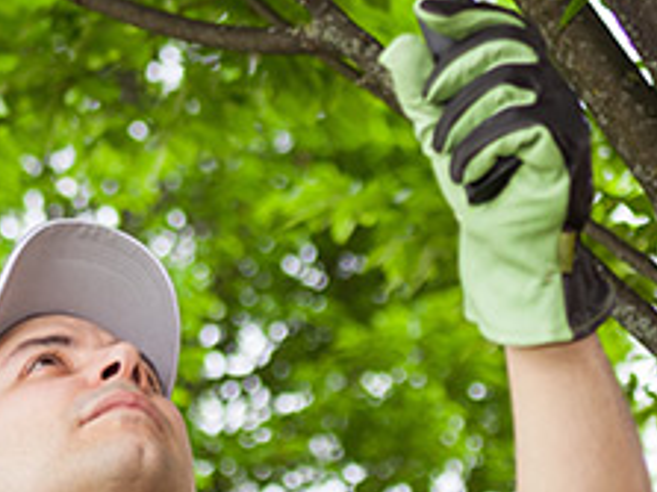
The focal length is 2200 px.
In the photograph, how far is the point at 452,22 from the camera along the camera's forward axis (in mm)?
1951

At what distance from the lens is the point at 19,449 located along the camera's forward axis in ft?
8.54

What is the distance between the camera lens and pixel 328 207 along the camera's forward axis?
671cm

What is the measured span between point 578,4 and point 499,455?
9.85 metres

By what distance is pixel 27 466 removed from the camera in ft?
8.43

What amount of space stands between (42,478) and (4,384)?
0.74 feet

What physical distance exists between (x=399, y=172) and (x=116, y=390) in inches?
302

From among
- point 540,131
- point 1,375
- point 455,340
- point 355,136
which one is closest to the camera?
point 540,131

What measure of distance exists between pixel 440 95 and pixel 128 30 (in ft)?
12.6

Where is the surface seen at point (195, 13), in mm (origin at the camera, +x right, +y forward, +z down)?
(-324, 5380, -571)

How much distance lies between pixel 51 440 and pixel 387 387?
10.3 m

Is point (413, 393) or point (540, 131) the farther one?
point (413, 393)

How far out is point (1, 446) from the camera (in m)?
2.63

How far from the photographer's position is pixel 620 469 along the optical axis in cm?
207

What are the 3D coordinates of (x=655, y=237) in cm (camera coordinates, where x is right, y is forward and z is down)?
(71, 486, -2)

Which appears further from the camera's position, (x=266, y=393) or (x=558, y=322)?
(x=266, y=393)

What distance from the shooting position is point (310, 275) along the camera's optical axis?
13.4 meters

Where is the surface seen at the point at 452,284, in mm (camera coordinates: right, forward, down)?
(371, 6714, 116)

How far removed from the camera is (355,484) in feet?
42.3

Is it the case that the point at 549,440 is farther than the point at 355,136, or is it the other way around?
the point at 355,136

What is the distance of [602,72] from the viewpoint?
3210 millimetres

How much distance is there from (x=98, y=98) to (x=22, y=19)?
1.37 metres

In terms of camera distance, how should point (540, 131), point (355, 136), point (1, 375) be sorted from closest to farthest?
point (540, 131) < point (1, 375) < point (355, 136)
